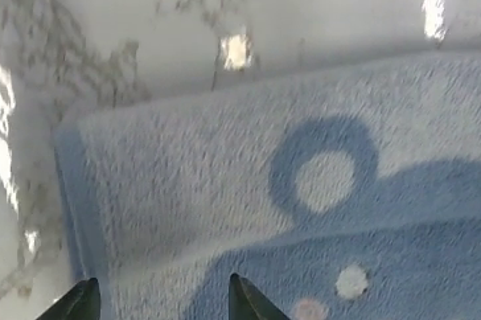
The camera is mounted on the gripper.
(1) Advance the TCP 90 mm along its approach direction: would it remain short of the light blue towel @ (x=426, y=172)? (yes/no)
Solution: no
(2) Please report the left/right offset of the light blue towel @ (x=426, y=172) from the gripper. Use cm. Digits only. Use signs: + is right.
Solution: +9.0
